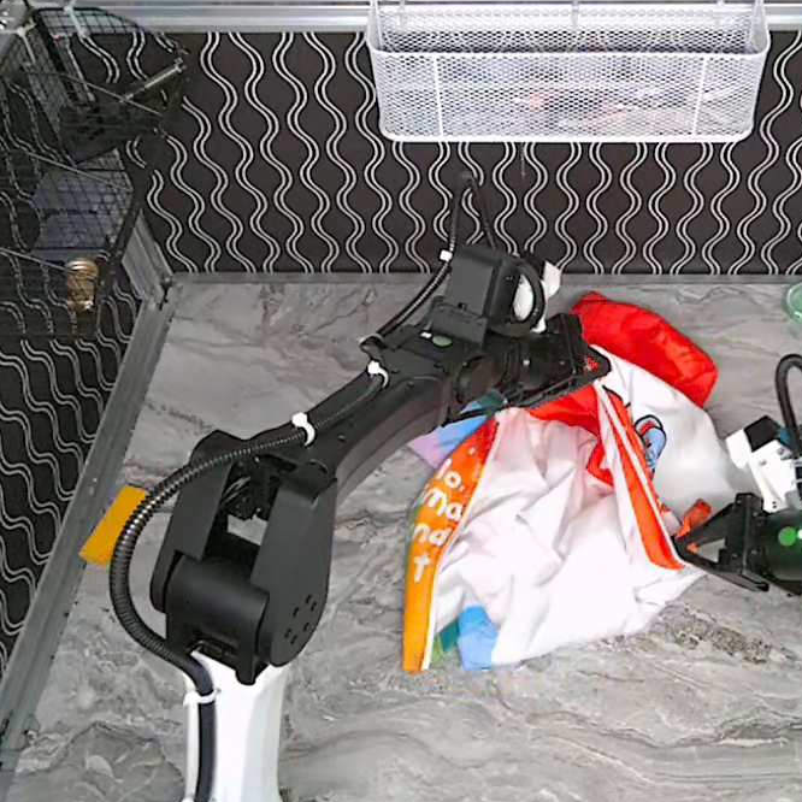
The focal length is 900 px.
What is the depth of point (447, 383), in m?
0.699
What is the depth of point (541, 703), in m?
0.870
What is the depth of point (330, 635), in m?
0.920
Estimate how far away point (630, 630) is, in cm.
90.3
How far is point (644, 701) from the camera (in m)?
0.871
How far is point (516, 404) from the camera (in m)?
0.886
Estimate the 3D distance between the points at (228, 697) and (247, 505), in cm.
12.1
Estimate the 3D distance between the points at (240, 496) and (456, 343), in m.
0.228
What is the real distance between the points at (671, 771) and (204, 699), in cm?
46.0
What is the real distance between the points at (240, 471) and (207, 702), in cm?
14.7
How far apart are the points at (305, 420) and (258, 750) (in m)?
0.234
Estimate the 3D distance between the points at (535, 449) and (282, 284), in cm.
44.7
